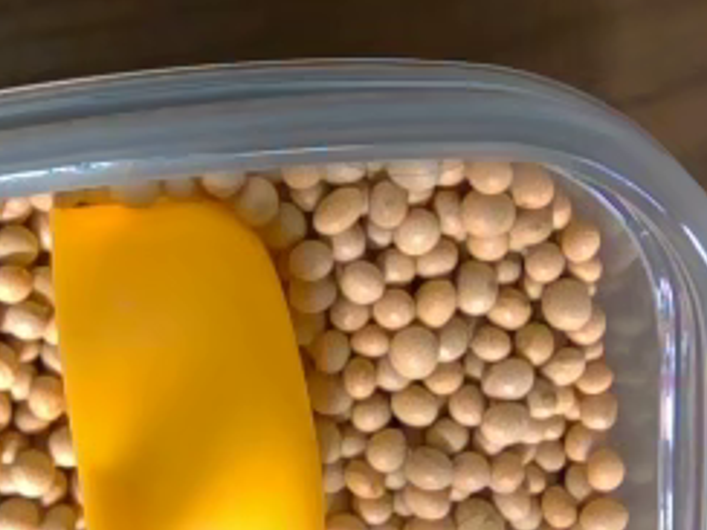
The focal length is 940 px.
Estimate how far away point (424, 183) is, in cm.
13.4
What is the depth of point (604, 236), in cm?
13.9
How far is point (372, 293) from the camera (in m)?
0.14
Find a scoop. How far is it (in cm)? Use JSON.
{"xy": [181, 351], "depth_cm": 13.0}
